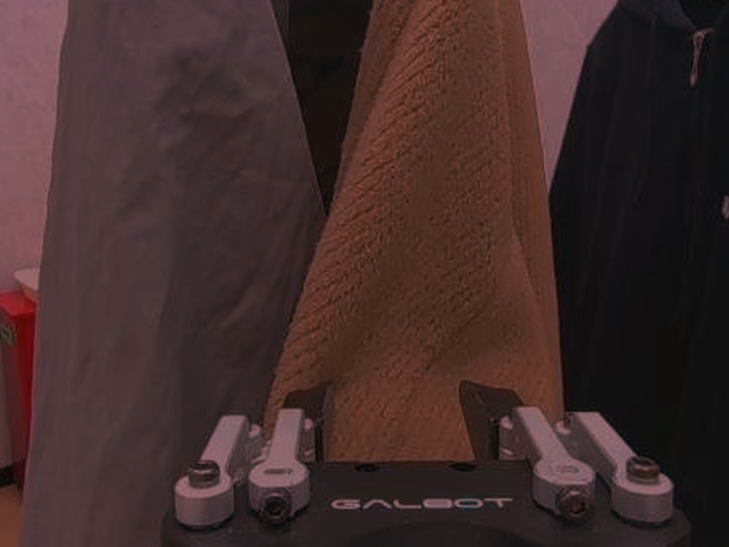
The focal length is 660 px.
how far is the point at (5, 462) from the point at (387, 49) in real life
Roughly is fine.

220 centimeters.

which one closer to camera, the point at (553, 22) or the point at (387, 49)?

The point at (387, 49).

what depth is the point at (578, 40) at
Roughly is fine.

189 centimeters.

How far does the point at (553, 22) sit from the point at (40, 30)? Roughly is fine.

150 centimeters.

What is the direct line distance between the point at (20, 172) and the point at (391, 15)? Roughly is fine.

197 centimeters.

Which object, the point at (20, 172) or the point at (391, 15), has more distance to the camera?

The point at (20, 172).

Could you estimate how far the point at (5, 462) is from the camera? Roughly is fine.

200 centimeters.

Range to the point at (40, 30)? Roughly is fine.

185 centimeters.

